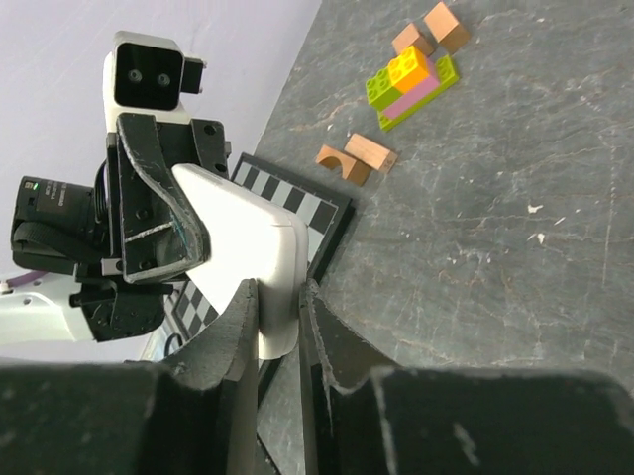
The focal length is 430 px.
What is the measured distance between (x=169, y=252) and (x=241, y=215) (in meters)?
0.077

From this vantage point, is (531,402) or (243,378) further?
(243,378)

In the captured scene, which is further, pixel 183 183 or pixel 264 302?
pixel 183 183

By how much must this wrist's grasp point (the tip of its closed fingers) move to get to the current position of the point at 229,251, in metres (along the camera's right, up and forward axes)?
(-0.022, 0.012, 0.017)

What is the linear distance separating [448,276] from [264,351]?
10.62 inches

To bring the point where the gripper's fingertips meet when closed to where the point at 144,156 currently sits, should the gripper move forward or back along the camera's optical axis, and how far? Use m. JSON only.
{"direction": "forward", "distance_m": 0.082}

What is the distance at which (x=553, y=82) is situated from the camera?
1.197 ft

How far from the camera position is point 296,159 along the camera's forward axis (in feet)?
2.059

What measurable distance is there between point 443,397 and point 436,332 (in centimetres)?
36.0

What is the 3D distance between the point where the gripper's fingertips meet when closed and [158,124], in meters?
0.164

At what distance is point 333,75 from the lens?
622mm

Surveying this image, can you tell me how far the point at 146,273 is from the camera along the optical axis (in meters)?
0.219

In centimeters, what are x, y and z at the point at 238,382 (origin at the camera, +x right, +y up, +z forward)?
(-1.3, -2.4, 6.9)

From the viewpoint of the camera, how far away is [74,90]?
634 millimetres

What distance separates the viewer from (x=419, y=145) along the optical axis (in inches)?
17.91

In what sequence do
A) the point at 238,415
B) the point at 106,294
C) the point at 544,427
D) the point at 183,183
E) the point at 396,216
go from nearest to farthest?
the point at 544,427
the point at 238,415
the point at 183,183
the point at 106,294
the point at 396,216

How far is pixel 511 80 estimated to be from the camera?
39.5cm

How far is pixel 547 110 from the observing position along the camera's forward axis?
36.1 cm

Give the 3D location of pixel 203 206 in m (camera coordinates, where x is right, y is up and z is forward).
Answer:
(-0.051, 0.014, 0.189)

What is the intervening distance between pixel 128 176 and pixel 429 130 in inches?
12.47

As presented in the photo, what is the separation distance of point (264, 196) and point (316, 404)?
0.570 metres

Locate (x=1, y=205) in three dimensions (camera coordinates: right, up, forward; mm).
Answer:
(-492, 50, 629)

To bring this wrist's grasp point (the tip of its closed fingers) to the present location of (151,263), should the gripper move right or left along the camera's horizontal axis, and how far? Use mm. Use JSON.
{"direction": "left", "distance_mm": 80}

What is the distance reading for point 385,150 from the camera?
1.538 feet

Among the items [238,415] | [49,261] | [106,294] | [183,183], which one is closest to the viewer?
[238,415]

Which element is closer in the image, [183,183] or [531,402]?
[531,402]

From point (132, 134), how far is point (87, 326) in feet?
0.640
